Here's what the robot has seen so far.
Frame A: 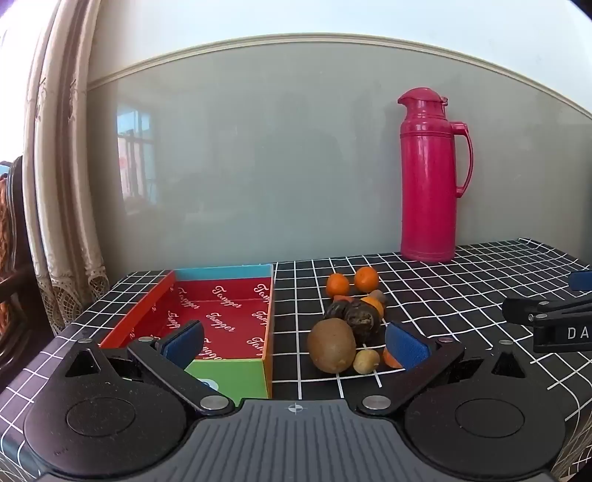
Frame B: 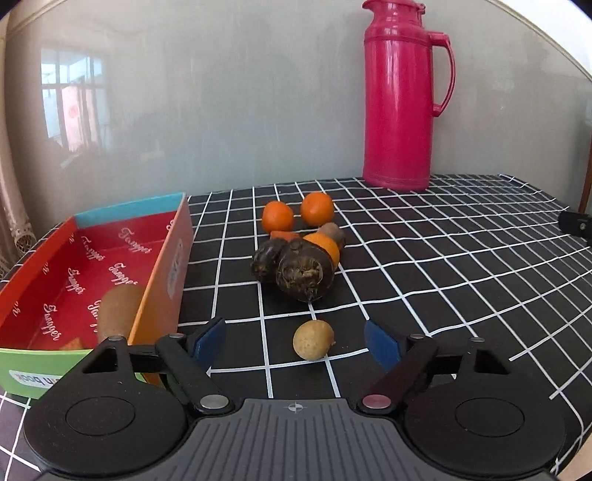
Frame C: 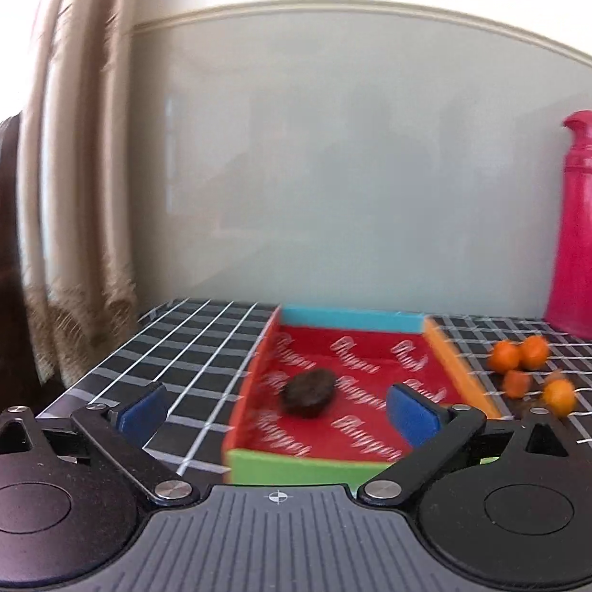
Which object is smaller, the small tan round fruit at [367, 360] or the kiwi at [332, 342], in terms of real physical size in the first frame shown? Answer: small tan round fruit
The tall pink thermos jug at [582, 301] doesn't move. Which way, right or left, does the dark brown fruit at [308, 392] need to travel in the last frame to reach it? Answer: right
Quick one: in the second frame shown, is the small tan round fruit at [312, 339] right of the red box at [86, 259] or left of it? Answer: right
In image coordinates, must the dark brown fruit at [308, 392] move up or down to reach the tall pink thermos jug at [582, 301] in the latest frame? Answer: up
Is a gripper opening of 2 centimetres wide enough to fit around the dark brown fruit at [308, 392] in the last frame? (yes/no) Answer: no
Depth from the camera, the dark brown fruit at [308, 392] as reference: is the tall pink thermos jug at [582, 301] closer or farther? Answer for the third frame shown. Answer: farther
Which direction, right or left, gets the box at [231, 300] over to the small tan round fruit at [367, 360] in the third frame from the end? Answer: right
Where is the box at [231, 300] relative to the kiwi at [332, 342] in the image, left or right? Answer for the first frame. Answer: left
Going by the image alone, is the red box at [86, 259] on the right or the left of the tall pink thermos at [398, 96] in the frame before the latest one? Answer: left
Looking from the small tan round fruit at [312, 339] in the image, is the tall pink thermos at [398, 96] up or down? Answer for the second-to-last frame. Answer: up
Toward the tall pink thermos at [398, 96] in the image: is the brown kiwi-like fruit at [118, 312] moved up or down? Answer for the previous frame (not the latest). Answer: up
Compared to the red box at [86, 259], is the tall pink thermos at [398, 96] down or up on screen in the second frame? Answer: up
